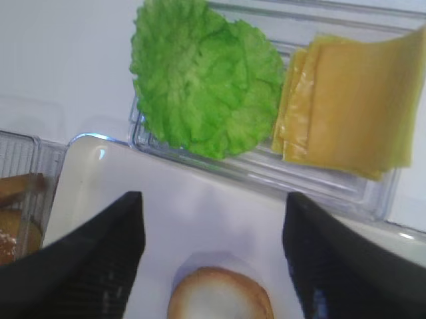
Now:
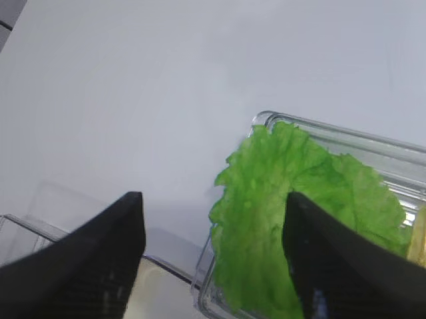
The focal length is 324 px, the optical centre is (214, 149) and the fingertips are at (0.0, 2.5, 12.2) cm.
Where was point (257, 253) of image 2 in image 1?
[174, 101]
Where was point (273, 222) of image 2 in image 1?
[185, 78]
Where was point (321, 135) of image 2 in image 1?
[218, 3]
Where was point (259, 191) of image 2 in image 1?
[169, 48]
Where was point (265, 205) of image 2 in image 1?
[177, 62]
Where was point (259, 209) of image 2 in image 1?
[171, 64]
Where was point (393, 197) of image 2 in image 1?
[274, 50]
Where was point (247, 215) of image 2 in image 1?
[160, 66]
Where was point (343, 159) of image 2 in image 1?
[237, 25]
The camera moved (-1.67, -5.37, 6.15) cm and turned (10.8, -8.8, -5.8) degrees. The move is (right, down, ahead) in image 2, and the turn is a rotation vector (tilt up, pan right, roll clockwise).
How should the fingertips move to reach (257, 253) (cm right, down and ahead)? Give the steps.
In image 1: (174, 101)
Lens distortion: small
Corrected for the turn = (174, 101) rotated by (-10.8, 8.8, 5.8) degrees = (226, 161)
Shift in y = 161 - 253 = -92 px
Pixels from centre = 161 - 149 = 12 px
Depth = (focal length · move down - pixels from centre · move ahead) / shift = (324 · (-5.37) - 12 · 6.15) / (-92) = (-1739.88 - 73.8) / (-92) = -1813.68 / (-92) = 19.7 cm
Right of the camera = (x - centre x) · depth / focal length = (257 - 214) · 19.7 / 324 = 2.6 cm
Down from the camera = (y - centre y) · depth / focal length = (253 - 149) · 19.7 / 324 = 6.3 cm
From the fingertips = (right, down, depth) - fingertips = (2.6, 6.3, 19.7) - (0.0, 2.5, 12.2) = (2.6, 3.8, 7.5) cm
If I closed now, would that point be between the fingertips? no
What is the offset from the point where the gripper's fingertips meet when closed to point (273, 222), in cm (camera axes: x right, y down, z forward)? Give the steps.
In image 1: (185, 78)
Lens distortion: small
Corrected for the turn = (185, 78) rotated by (-10.8, 8.8, 5.8) degrees = (239, 140)
Shift in y = 140 - 222 = -82 px
Pixels from centre = 140 - 149 = -9 px
Depth = (focal length · move down - pixels from centre · move ahead) / shift = (324 · (-5.37) - (-9) · 6.15) / (-82) = (-1739.88 - (-55.35)) / (-82) = -1684.53 / (-82) = 20.5 cm
Right of the camera = (x - centre x) · depth / focal length = (273 - 214) · 20.5 / 324 = 3.7 cm
Down from the camera = (y - centre y) · depth / focal length = (222 - 149) · 20.5 / 324 = 4.6 cm
From the fingertips = (right, down, depth) - fingertips = (3.7, 4.6, 20.5) - (0.0, 2.5, 12.2) = (3.7, 2.1, 8.3) cm
If I closed now, would that point be between the fingertips? no
